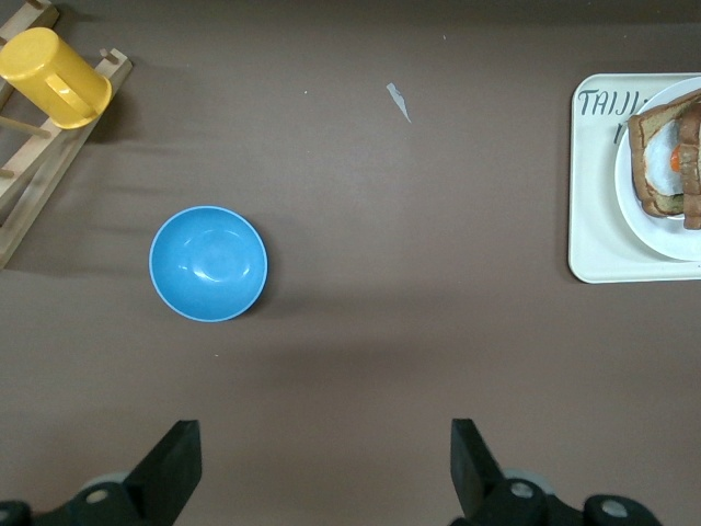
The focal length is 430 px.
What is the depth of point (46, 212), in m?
0.523
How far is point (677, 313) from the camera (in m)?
0.571
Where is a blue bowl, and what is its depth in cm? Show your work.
Location: (208, 260)
Endpoints: (149, 264), (266, 264)
Size in the image = 266 − 149 = 117 px
True size ≈ 13.3 cm
Distance = focal length × true size ÷ size in the image = 430 × 13.3 ÷ 117 = 48.9 cm
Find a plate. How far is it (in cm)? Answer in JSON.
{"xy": [665, 235], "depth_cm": 55.6}
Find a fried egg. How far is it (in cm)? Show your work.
Location: (661, 152)
Endpoints: (660, 128), (664, 193)
Size in the image = √((664 − 660)² + (193 − 128)²) = 65 px
True size ≈ 7.9 cm
Distance = focal length × true size ÷ size in the image = 430 × 7.9 ÷ 65 = 52.3 cm
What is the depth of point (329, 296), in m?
0.548
